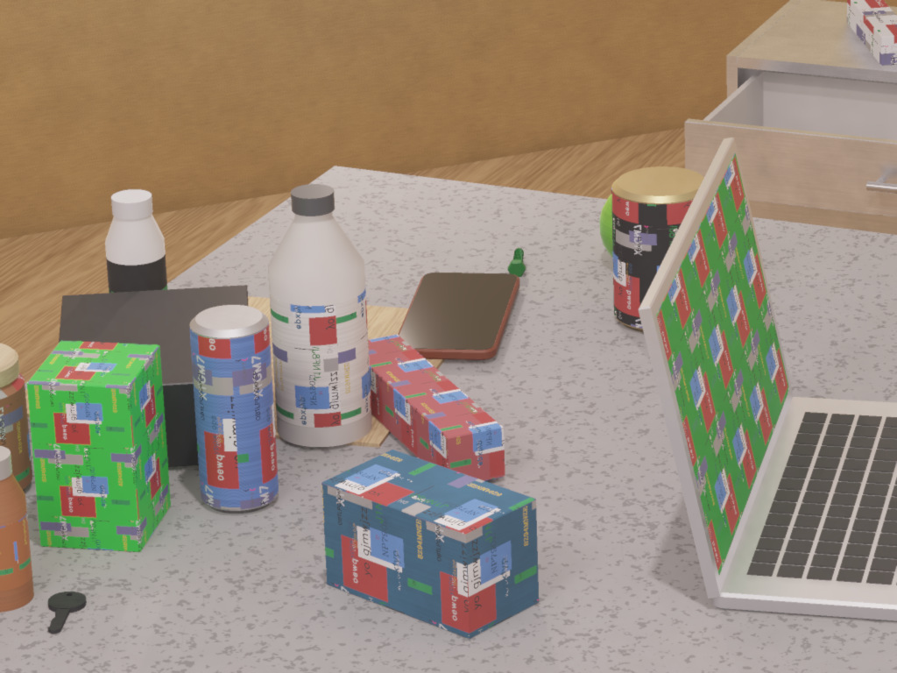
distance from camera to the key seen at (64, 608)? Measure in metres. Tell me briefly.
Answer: The key seen at (64, 608) sits 2.31 meters from the camera.
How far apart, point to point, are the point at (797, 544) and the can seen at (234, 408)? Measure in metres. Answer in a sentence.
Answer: The real-world distance between the point at (797, 544) and the can seen at (234, 408) is approximately 0.39 meters.
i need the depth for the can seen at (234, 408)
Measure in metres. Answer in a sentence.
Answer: The camera sees the can seen at (234, 408) at a depth of 2.41 meters.
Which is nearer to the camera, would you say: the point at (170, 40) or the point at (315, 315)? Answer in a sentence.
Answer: Of the point at (170, 40) and the point at (315, 315), nearest the camera position is the point at (315, 315).
